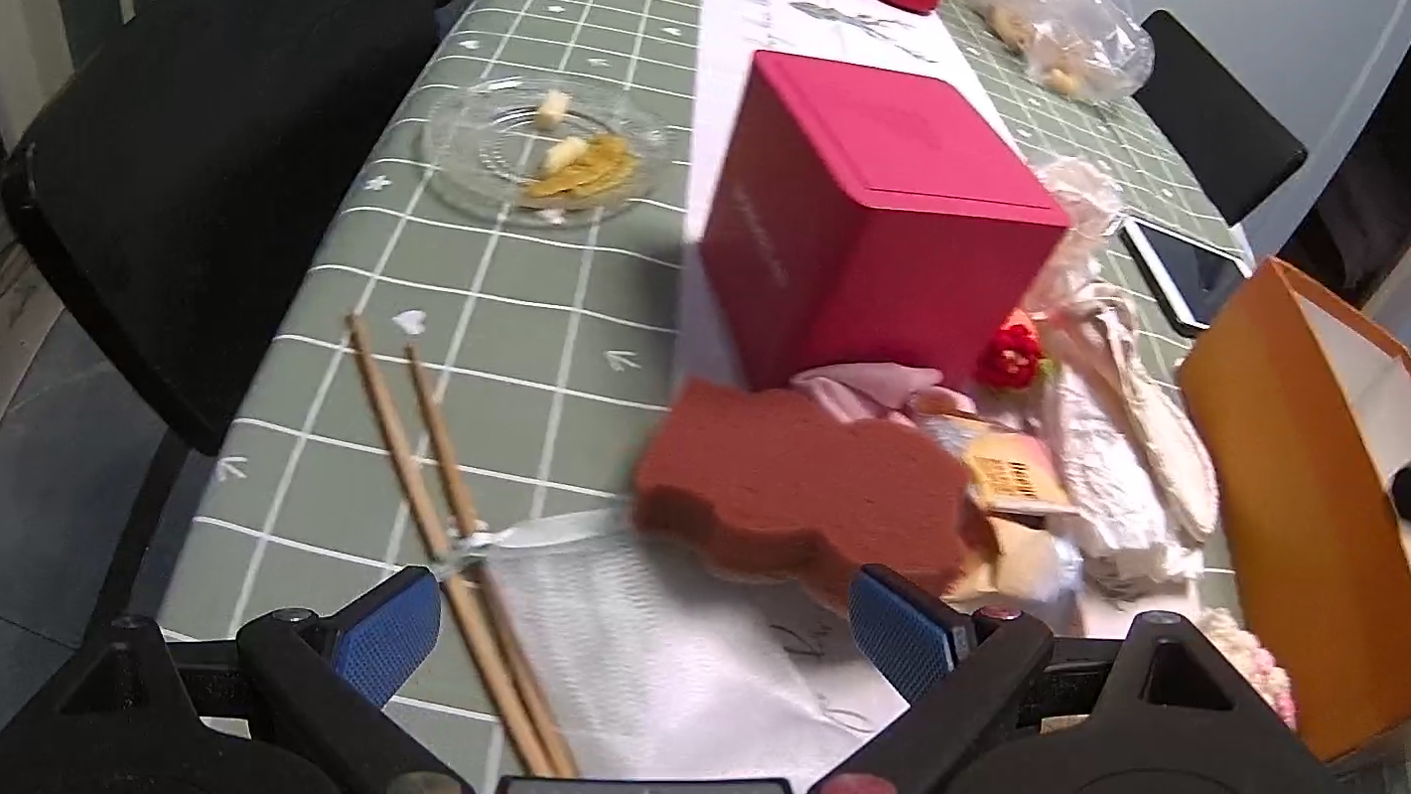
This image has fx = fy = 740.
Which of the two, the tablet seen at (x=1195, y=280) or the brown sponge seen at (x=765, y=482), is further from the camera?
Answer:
tablet
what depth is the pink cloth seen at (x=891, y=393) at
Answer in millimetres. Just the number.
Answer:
310
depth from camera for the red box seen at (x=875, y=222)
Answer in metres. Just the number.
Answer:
0.246
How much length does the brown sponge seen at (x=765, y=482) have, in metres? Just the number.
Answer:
0.118
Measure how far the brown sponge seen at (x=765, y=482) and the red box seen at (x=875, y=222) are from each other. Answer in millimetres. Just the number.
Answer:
99
